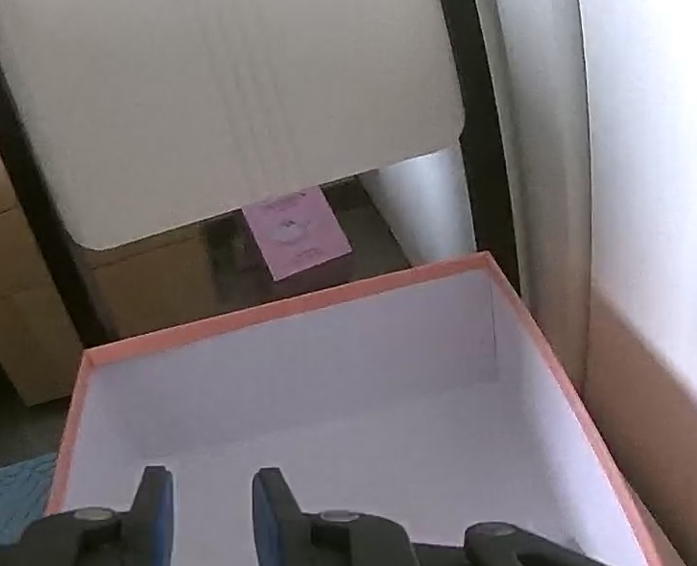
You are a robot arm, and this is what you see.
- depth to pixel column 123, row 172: 474 millimetres
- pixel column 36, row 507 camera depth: 527 millimetres
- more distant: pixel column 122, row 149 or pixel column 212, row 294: Pixel column 212, row 294
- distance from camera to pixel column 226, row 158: 489 millimetres
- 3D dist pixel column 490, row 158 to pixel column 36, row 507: 455 millimetres
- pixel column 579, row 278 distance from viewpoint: 484 millimetres
